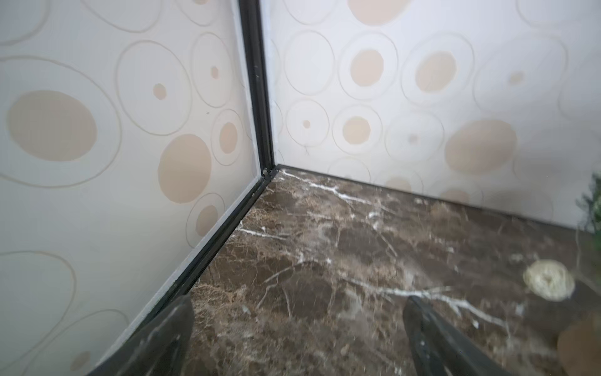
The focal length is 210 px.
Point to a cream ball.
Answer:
(548, 283)

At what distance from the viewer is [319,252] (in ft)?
1.09

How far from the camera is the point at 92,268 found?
0.24 meters

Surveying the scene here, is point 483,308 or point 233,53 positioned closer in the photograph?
point 483,308

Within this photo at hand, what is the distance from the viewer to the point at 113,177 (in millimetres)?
238

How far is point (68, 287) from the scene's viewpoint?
0.22 metres

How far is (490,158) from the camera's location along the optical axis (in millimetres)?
391

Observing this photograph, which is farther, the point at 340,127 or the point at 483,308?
the point at 340,127

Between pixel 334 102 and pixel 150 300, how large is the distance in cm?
45.5

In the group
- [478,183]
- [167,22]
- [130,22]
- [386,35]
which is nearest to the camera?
[130,22]

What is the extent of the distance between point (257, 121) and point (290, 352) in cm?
40.9

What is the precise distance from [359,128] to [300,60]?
0.17 m

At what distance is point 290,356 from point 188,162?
0.952 ft

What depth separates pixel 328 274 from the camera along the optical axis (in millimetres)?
305

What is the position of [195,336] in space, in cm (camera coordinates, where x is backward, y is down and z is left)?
(-24.8, 16.4, 12.1)

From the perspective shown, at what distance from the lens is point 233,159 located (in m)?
0.45

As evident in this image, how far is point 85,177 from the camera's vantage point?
8.45 inches

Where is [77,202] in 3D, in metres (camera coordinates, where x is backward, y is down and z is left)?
(-0.212, 0.014, 0.224)
